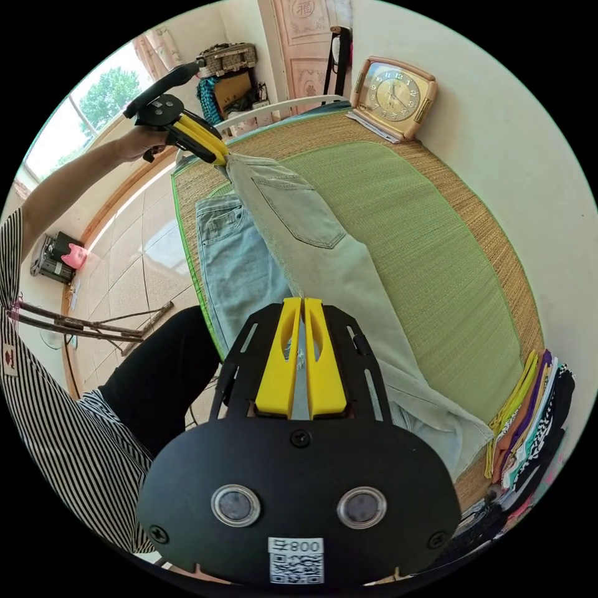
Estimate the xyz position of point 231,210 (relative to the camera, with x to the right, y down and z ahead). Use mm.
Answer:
(-160, -230, 379)

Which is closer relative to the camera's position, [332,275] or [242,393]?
[242,393]

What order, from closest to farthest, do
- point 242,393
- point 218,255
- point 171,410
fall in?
point 242,393 → point 171,410 → point 218,255

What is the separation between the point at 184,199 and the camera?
1.399 ft

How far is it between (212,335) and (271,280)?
15.5 cm

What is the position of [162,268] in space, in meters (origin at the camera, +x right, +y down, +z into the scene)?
(-0.880, -0.236, 0.949)

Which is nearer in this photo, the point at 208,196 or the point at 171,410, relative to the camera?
the point at 171,410

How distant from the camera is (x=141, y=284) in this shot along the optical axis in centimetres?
94.4

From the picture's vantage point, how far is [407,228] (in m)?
0.350

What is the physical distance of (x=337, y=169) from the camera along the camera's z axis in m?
0.407

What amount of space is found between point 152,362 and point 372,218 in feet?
1.836

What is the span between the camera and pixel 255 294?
12.95 inches

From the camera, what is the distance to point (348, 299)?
0.284 metres

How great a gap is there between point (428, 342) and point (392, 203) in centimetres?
34.5

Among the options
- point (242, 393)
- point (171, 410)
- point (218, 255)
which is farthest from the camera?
point (218, 255)

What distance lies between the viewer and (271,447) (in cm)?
4.2

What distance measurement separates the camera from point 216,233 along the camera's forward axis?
0.371 meters

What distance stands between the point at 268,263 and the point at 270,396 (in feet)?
1.003

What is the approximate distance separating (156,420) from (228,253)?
0.361 metres

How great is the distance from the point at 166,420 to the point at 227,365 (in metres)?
0.320

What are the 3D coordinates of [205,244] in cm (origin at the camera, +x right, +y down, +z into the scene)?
(-20.9, -13.9, 36.2)

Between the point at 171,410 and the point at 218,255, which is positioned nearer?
the point at 171,410

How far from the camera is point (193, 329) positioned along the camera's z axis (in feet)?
1.019
